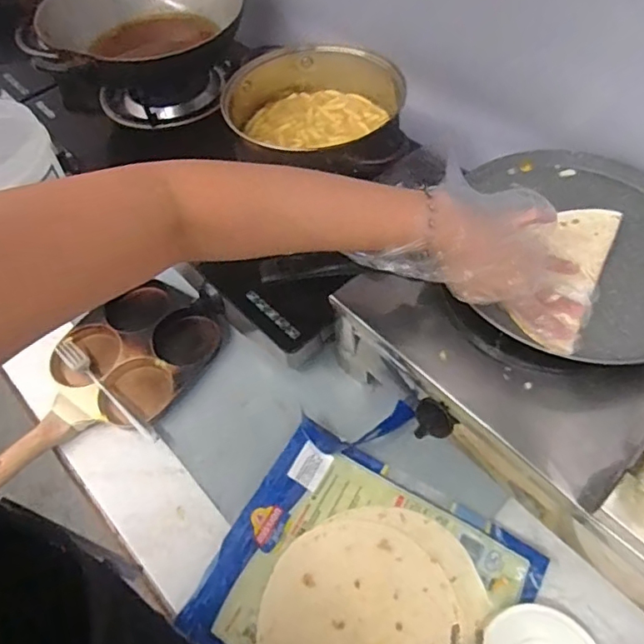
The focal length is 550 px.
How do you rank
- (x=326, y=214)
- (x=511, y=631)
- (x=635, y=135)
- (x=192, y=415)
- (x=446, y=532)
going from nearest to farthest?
(x=326, y=214) → (x=511, y=631) → (x=446, y=532) → (x=192, y=415) → (x=635, y=135)

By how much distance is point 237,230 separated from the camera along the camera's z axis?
346mm

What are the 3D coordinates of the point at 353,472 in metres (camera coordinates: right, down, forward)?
(0.036, 0.167, 0.629)

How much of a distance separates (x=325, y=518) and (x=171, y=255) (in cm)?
38.1

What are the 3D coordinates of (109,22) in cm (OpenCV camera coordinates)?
(-36.1, -50.8, 89.9)

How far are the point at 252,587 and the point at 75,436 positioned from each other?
0.900ft

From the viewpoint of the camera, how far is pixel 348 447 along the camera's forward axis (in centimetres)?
63.6

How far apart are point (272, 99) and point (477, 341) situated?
41.4 centimetres

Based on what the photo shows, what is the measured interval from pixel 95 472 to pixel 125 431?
5.4 centimetres

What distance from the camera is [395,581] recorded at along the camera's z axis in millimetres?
563

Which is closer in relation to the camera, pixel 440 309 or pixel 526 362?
pixel 526 362

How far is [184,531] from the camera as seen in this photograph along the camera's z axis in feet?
1.999

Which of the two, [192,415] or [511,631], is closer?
[511,631]

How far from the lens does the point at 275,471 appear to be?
24.71 inches

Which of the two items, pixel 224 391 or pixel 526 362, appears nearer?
pixel 526 362

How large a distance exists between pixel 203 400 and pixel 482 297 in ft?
1.251

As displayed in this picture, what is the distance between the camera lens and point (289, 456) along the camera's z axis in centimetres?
63.5

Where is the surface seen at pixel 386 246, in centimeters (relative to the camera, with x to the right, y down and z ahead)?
(4.6, -5.5, 39.0)

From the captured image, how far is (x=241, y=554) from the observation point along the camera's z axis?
58.6 cm

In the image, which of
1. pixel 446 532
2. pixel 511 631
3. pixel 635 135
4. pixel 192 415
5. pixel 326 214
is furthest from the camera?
pixel 635 135

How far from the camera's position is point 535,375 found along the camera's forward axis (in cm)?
52.9

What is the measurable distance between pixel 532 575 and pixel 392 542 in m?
0.139

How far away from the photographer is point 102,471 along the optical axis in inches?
25.60
